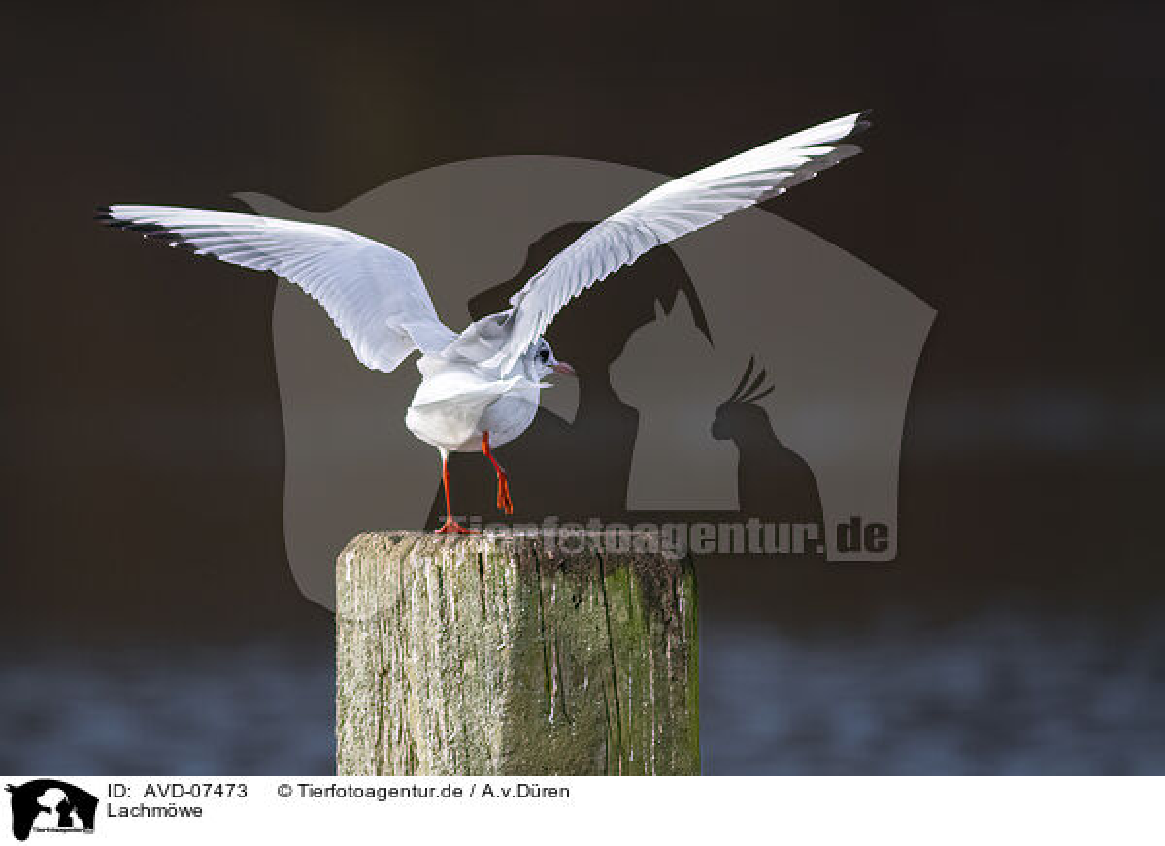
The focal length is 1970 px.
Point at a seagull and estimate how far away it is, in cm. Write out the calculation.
Pixel: (505, 340)
Edges: (109, 224), (855, 148)
Size in the image = √((855 - 109)² + (224 - 148)²) = 750 px
Physical size ≈ 75.1 cm
Distance from the camera = focal length · physical size / size in the image = 1970 · 75.1 / 750 = 197.3 cm
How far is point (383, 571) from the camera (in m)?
1.716
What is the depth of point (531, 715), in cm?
166.4
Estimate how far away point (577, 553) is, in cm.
168.6
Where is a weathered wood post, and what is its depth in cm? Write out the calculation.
Pixel: (515, 656)
Edges: (336, 649), (694, 664)
Size in the image = √((694 - 336)² + (664 - 649)²) = 358 px
Physical size ≈ 30.4 cm
Distance from the camera = focal length · physical size / size in the image = 1970 · 30.4 / 358 = 167.3 cm
